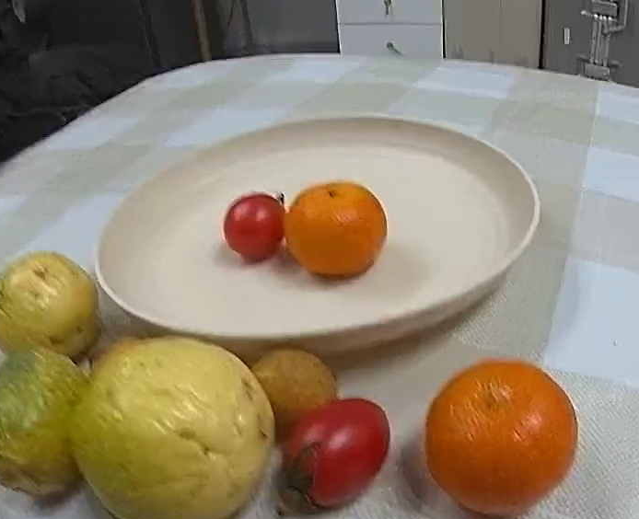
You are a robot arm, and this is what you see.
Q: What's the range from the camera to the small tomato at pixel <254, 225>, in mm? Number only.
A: 250
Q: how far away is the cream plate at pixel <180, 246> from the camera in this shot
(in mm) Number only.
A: 289
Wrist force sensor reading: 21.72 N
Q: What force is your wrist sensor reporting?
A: 21.72 N
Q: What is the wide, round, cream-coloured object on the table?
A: A plate
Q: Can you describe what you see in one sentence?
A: A round cream plate holding a small red tomato and an orange citrus fruit sits on a checked tablecloth, with more yellow, green, brown, red and orange fruits in front of it.
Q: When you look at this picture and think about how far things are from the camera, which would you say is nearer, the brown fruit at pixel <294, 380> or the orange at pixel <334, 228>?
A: brown fruit
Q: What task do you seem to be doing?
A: Possibly moving fruit onto or off the plate
